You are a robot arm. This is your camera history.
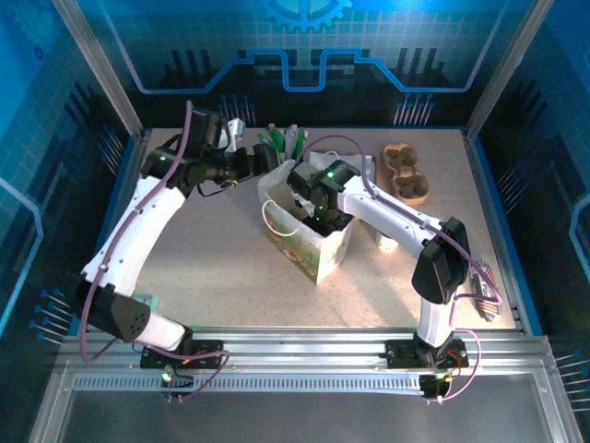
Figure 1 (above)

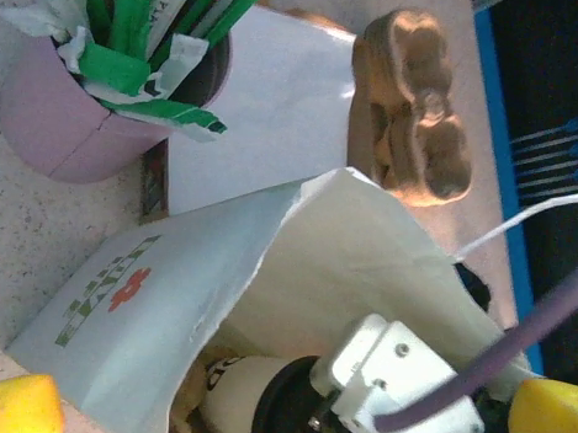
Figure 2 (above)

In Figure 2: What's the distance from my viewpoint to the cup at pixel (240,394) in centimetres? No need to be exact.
~30 cm
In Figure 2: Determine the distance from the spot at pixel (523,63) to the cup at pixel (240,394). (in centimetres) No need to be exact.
~71 cm
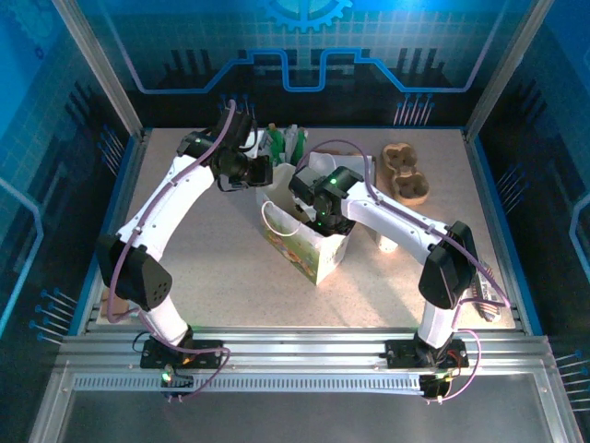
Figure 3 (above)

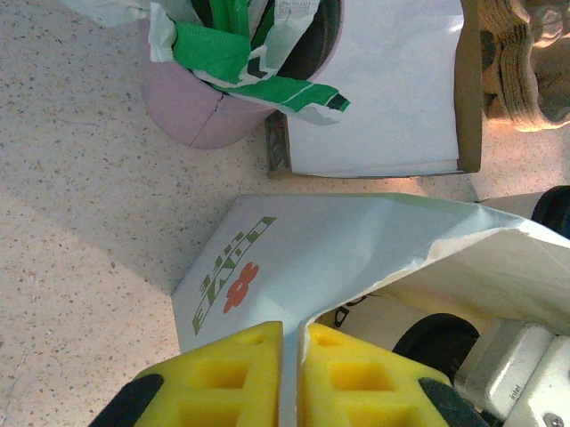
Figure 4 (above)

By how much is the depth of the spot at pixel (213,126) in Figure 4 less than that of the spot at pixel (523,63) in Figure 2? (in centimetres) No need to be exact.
55 cm
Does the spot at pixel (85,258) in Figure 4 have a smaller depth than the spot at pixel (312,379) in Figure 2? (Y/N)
N
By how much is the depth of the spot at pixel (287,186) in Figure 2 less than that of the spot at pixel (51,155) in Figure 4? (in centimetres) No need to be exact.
10 cm
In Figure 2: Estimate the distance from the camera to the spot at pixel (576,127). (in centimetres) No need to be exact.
~71 cm
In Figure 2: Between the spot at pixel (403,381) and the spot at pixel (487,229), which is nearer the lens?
The spot at pixel (403,381)
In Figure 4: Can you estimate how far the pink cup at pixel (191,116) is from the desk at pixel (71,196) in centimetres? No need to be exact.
~14 cm
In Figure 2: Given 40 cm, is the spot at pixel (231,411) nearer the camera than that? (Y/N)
Y
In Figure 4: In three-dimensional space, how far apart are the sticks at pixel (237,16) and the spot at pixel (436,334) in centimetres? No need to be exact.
~22 cm
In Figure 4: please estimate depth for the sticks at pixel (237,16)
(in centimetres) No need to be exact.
~12 cm
